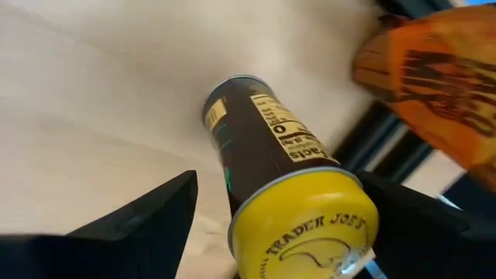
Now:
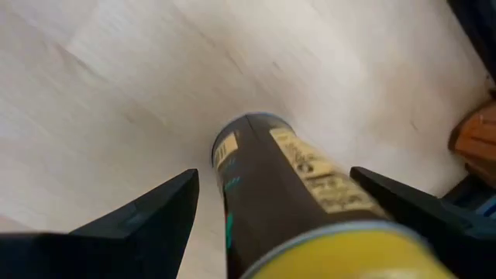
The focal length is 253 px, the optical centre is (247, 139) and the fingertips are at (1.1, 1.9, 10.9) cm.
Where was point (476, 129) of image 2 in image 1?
[366, 60]
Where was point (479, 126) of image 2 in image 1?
[368, 57]
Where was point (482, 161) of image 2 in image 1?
[377, 89]
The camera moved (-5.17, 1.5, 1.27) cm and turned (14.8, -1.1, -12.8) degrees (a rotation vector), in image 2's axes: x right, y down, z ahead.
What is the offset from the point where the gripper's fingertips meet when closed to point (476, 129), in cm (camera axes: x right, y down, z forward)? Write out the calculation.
Match in image 1: (366, 60)
Lens distortion: small
With the camera's turn undone = (366, 60) rotated by (-14.8, 1.1, 12.8) degrees = (375, 155)
Shift in x = 375 - 476 = -101 px
Pixels from centre = 375 - 247 = 128 px
Depth = (focal length * move right - pixels from centre * move ahead) / shift = (253 * (-5.17) - 128 * 1.27) / (-101) = (-1308.01 - 162.56) / (-101) = -1470.57 / (-101) = 14.6 cm
Right of the camera = (x - centre x) * depth / focal length = (476 - 247) * 14.6 / 253 = 13.2 cm
Down from the camera = (y - centre y) * depth / focal length = (129 - 139) * 14.6 / 253 = -0.6 cm
Offset = (right, down, depth) - fingertips = (13.2, -0.6, 14.6) - (1.1, 1.9, 10.9) = (12.1, -2.5, 3.7) cm
Is that point where the fingertips would close? no
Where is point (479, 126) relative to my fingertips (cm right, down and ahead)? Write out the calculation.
Match in image 1: (368, 57)
Lens distortion: small
With the camera's turn undone = (368, 57) rotated by (-14.8, 1.1, 12.8) degrees = (377, 152)
Shift in x = 377 - 479 = -102 px
Pixels from centre = 377 - 247 = 130 px
Depth = (focal length * move right - pixels from centre * move ahead) / shift = (253 * (-5.17) - 130 * 1.27) / (-102) = (-1308.01 - 165.1) / (-102) = -1473.11 / (-102) = 14.4 cm
Right of the camera = (x - centre x) * depth / focal length = (479 - 247) * 14.4 / 253 = 13.2 cm
Down from the camera = (y - centre y) * depth / focal length = (126 - 139) * 14.4 / 253 = -0.7 cm
Offset = (right, down, depth) - fingertips = (13.2, -0.7, 14.4) - (1.1, 1.9, 10.9) = (12.1, -2.6, 3.5) cm
Is that point where the fingertips would close? no
